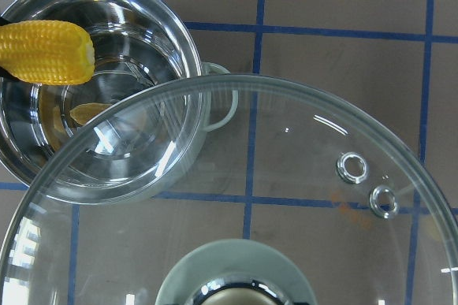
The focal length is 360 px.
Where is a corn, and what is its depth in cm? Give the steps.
Location: (43, 51)
Opposite edges: (26, 21), (26, 81)
Span in pixels = 81 − 21 = 60 px
Physical span ≈ 4.6 cm
Depth = focal length × physical span / span in pixels = 360 × 4.6 / 60 = 27.6 cm
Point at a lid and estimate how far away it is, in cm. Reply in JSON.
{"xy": [346, 225], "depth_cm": 50.0}
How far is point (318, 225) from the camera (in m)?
0.501
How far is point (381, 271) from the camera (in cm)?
50.0
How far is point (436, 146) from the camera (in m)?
0.503
